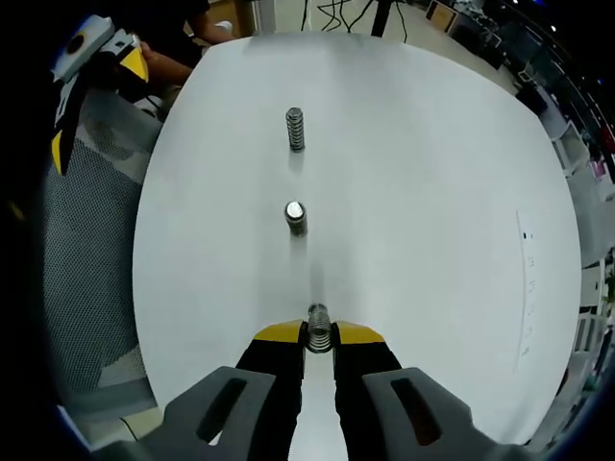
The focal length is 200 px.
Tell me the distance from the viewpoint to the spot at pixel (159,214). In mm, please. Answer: 191
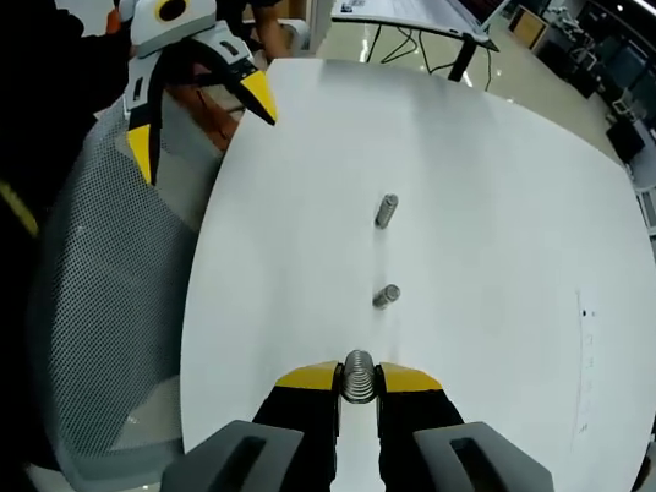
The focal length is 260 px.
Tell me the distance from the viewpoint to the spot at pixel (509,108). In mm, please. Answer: 416
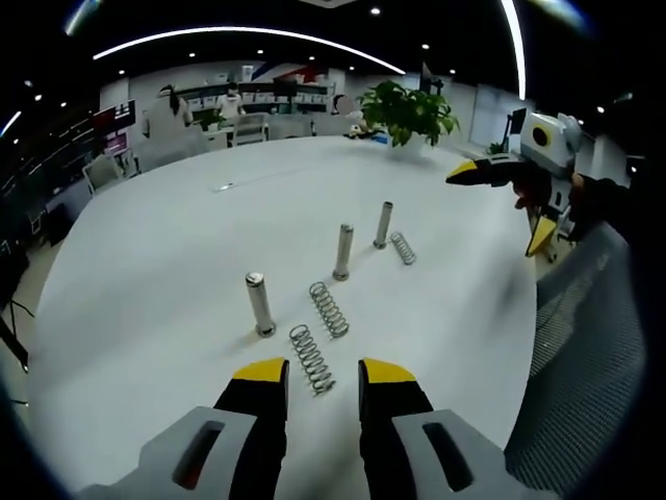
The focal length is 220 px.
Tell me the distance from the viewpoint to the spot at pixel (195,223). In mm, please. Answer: 298
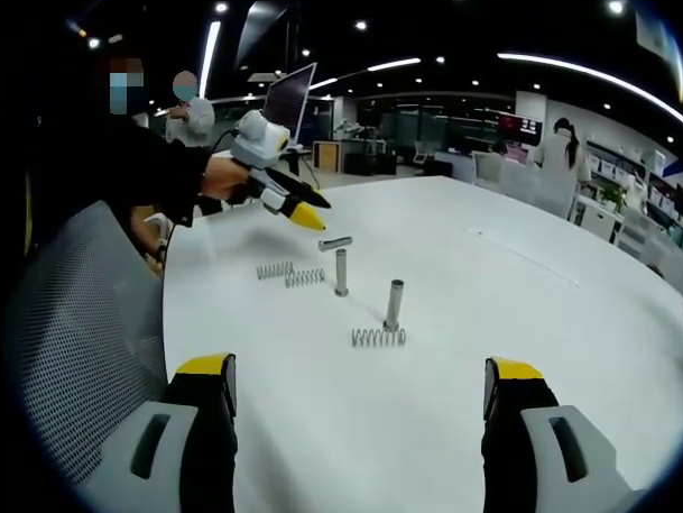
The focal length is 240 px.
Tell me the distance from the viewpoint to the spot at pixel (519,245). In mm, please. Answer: 418
